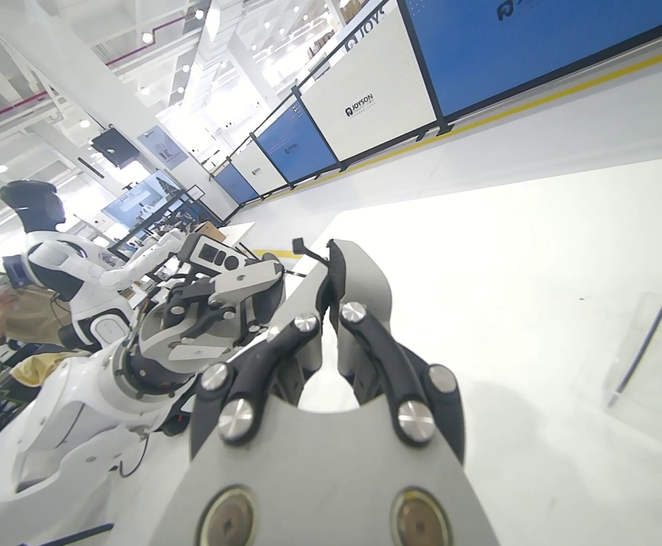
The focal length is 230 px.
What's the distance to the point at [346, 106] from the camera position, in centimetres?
Around 254.6cm
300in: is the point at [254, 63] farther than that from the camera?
No
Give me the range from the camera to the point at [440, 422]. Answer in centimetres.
Around 6.2cm
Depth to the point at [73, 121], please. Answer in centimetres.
Around 344.9cm
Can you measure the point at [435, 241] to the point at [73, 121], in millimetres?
Around 5613mm
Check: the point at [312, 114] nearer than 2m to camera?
No
